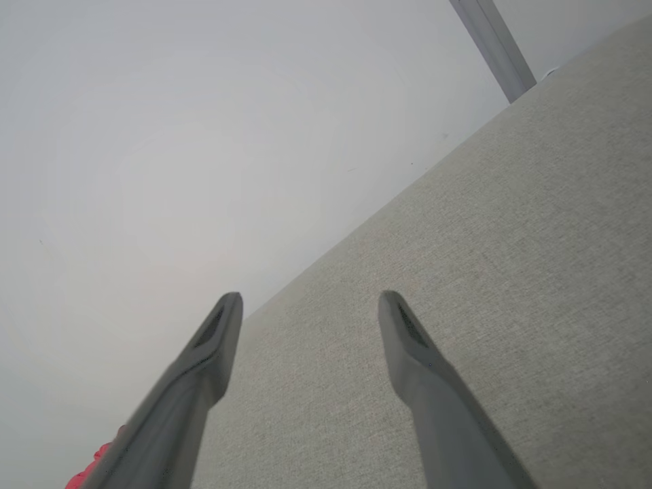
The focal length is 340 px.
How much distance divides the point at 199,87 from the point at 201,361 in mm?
530

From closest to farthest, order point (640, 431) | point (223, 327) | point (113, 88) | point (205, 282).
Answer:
1. point (223, 327)
2. point (640, 431)
3. point (113, 88)
4. point (205, 282)

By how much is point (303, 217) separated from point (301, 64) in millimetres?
250

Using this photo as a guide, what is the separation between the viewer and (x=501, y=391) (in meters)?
0.190

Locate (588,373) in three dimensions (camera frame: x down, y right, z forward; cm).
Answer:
(6.4, 12.9, 17.0)

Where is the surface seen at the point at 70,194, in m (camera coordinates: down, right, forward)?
(-0.089, -0.453, 0.560)

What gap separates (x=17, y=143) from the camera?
0.512 m

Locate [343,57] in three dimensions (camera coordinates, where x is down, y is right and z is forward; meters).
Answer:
(-0.280, 0.026, 0.502)

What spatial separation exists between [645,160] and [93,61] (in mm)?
648

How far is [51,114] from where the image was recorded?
0.499 metres

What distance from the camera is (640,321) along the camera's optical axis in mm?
168

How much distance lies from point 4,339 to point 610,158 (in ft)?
3.496

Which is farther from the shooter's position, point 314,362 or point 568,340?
point 314,362

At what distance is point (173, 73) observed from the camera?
49.0 cm

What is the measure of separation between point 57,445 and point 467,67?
133.8 cm

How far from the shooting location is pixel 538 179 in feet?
0.890

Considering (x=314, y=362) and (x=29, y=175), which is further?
(x=29, y=175)

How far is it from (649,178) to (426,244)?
6.01 inches

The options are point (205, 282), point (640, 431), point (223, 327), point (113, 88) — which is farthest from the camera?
point (205, 282)

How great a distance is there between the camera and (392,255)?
0.337 m

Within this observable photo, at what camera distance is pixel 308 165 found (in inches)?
22.58

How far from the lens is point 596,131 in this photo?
0.870 ft

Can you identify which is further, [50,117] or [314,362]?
[50,117]
